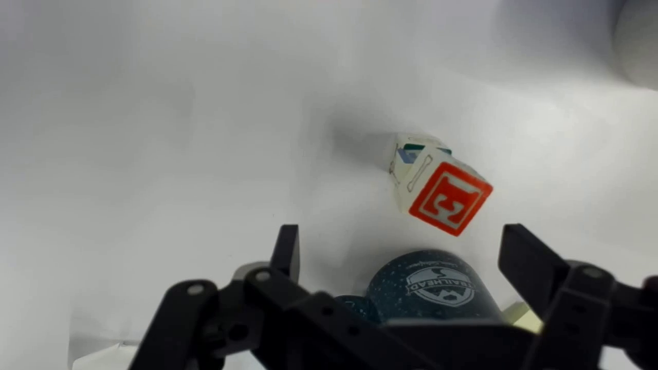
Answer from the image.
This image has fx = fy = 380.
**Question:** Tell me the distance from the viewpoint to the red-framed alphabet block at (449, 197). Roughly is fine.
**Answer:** 18 centimetres

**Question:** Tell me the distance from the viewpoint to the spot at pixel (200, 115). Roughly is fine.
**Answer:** 25 centimetres

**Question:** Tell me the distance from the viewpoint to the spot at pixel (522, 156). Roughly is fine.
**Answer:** 27 centimetres

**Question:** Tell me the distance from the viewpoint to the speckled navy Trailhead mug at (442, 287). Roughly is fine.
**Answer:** 24 centimetres

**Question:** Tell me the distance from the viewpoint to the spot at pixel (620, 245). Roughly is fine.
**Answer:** 29 centimetres

